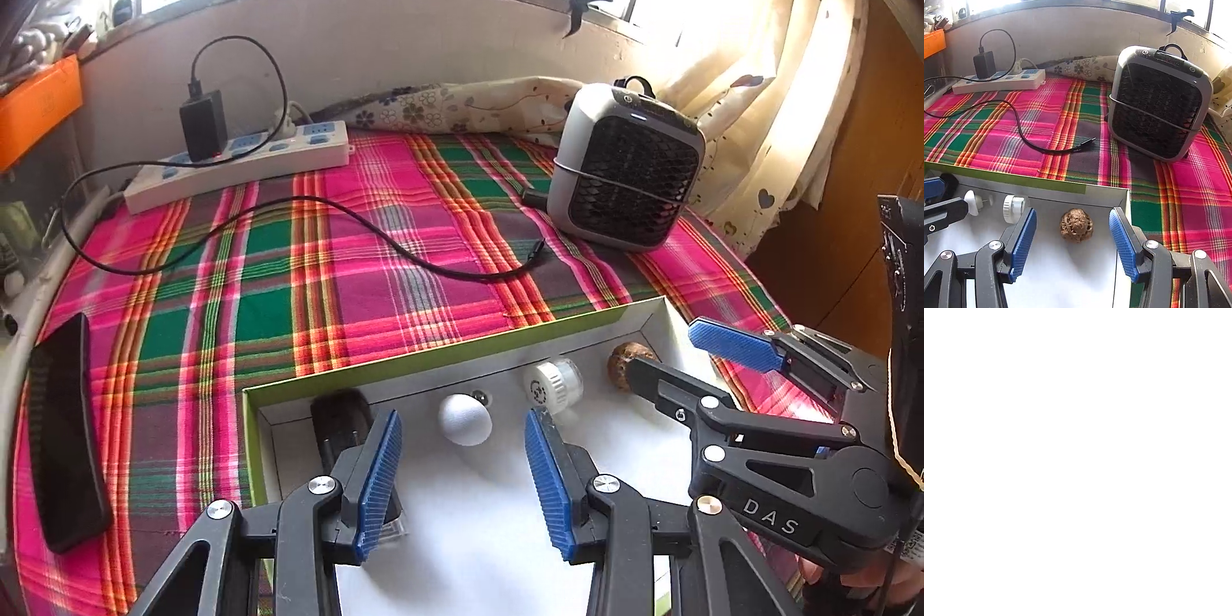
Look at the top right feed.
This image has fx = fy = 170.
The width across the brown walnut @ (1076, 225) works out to 3 centimetres.
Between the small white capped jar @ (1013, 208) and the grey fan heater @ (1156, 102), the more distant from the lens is the grey fan heater.
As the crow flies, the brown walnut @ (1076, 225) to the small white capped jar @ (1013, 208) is 5 centimetres.
